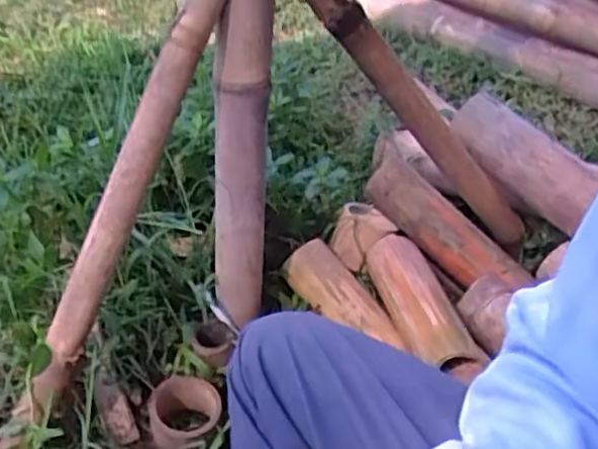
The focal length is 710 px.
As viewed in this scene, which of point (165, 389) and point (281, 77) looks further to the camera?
point (281, 77)

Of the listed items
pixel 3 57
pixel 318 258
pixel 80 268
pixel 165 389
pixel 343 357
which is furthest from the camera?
pixel 3 57

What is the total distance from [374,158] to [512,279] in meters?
0.276

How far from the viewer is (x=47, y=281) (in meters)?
0.794

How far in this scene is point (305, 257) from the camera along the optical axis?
88.4cm

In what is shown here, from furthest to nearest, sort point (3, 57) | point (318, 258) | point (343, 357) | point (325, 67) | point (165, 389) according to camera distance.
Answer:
point (325, 67)
point (3, 57)
point (318, 258)
point (165, 389)
point (343, 357)

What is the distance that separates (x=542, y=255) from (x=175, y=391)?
501 millimetres

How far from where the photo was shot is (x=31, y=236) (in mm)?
799

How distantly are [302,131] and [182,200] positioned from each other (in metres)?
0.280

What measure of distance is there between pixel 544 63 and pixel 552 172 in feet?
2.044

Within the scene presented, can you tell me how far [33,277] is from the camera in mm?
788

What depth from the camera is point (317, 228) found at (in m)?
1.009

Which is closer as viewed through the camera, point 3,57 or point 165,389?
point 165,389

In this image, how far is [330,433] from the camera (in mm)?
518

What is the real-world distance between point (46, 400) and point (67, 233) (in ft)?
0.700

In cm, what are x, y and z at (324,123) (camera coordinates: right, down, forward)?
(4.3, -16.7, 117.4)

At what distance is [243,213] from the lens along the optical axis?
0.793m

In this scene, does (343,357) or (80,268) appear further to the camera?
(80,268)

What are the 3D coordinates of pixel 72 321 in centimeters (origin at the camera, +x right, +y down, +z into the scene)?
(-22.2, 9.4, 68.4)

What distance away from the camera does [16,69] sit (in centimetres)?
117.7

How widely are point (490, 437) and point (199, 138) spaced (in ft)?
2.020

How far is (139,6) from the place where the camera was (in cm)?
145.2

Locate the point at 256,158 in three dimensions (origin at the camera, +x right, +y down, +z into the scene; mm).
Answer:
(-47, -72, 764)
